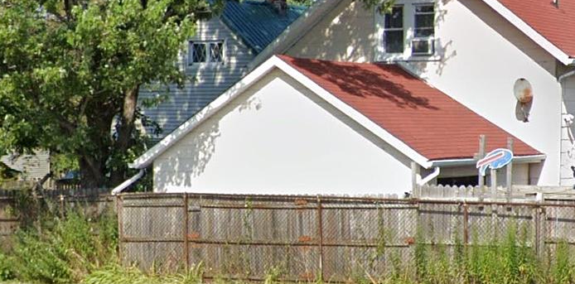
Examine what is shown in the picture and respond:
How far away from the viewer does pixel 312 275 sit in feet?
64.8

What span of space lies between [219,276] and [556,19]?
426 inches

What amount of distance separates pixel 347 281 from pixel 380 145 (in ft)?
10.8

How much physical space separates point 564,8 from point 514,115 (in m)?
3.58

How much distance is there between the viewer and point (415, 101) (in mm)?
24965

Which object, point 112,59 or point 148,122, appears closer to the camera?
point 112,59

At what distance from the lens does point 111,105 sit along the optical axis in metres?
24.7

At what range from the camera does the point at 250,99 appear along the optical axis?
23.1m

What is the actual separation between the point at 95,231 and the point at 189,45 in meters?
14.5

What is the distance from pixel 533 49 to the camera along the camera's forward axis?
84.4 ft

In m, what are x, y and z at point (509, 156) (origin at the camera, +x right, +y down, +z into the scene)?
(3.67, 0.25, 20.33)

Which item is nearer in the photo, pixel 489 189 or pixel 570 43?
pixel 489 189

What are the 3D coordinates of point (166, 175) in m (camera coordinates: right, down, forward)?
(-2.37, 0.67, 24.10)

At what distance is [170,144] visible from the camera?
23.8m

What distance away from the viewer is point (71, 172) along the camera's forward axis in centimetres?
3545

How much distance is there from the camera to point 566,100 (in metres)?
25.8

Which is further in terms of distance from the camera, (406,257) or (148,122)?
(148,122)

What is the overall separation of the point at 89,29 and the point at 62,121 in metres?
2.57

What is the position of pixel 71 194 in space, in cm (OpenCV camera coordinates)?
(-400, 98, 2271)

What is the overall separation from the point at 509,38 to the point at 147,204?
30.5 ft

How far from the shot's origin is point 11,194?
74.7 feet
